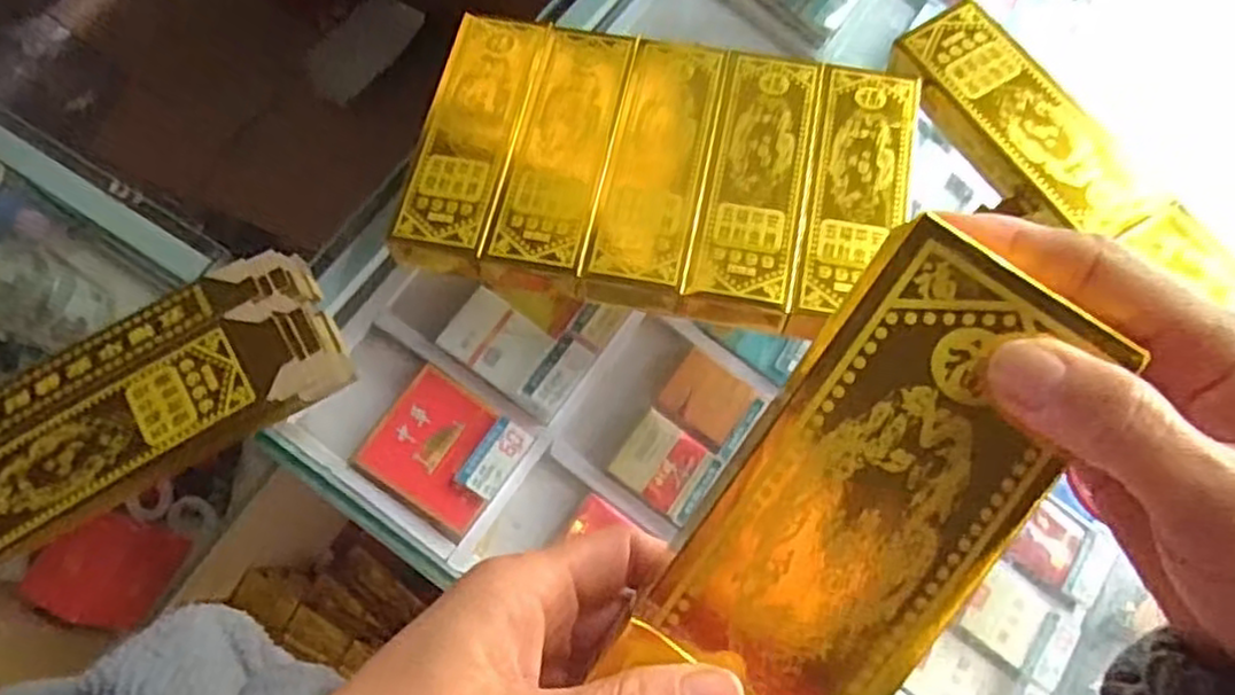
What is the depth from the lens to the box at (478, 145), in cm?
54.6
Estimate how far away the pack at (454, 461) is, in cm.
53.5
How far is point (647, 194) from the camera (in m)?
0.51
